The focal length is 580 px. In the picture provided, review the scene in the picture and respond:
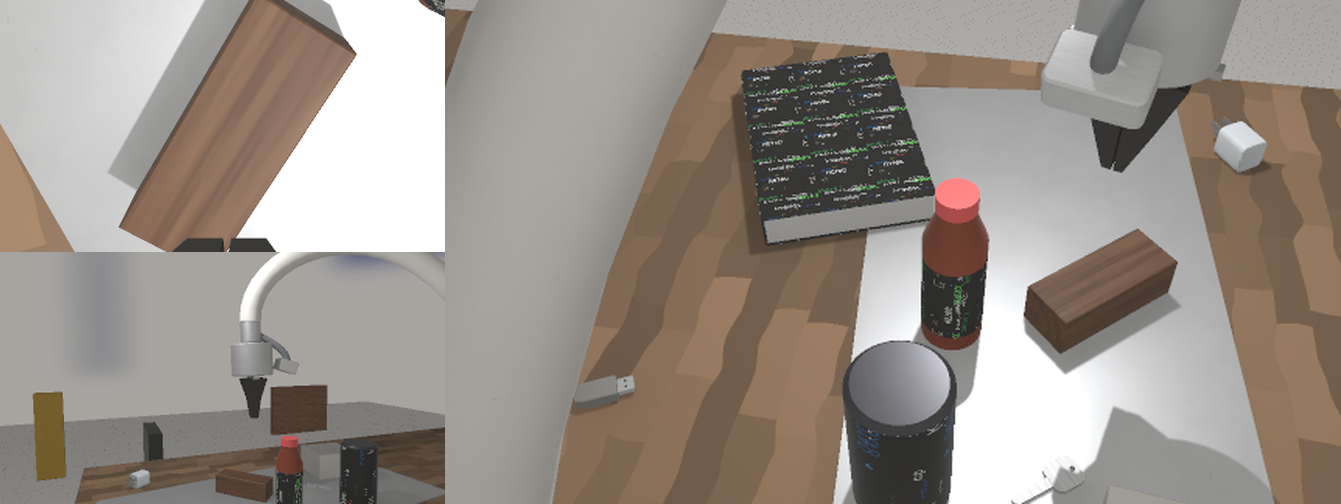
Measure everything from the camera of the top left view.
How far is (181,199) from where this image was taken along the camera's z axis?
239 mm

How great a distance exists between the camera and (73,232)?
28.9 cm

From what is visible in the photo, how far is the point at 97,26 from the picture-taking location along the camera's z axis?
0.841 ft

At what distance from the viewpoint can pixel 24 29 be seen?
259 millimetres

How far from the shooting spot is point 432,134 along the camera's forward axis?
0.26m

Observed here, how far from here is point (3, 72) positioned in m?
0.27
